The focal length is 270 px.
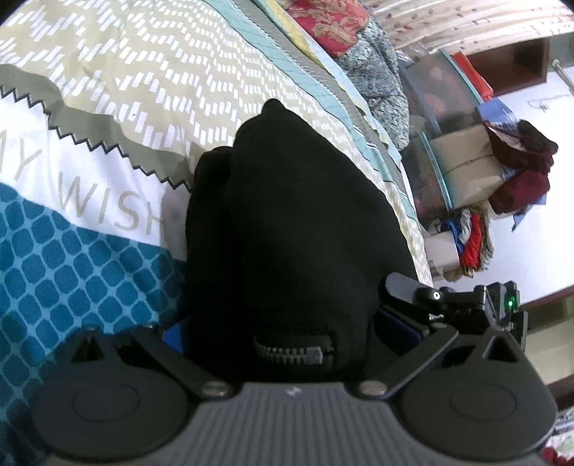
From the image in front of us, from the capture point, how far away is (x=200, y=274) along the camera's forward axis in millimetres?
120

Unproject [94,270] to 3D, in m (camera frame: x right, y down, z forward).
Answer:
(-0.083, 0.010, 0.088)

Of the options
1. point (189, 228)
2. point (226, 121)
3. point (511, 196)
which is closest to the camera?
point (189, 228)

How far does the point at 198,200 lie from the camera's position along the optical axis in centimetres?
13.3

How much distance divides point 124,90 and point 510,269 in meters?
1.876

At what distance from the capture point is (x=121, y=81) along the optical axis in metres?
0.113

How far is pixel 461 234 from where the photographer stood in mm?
865

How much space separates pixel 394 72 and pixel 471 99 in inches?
19.48

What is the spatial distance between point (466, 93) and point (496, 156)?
445mm

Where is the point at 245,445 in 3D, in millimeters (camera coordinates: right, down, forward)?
(-10, 39, 41)

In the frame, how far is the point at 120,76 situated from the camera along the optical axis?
11.3 cm

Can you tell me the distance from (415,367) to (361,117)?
73.1 cm

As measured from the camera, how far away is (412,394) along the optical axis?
0.054m

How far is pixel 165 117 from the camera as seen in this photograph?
5.51 inches

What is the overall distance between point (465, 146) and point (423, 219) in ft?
1.218

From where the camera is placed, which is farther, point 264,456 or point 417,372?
point 417,372

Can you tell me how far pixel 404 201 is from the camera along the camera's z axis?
72.4 centimetres

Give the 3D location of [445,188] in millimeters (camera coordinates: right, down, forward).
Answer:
(587, -228, 903)

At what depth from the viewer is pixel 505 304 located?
0.209 metres

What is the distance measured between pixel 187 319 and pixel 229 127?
158 mm

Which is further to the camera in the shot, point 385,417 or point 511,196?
point 511,196

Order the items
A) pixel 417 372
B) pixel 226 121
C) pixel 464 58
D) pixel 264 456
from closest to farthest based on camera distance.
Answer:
pixel 264 456, pixel 417 372, pixel 226 121, pixel 464 58

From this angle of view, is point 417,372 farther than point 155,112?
No
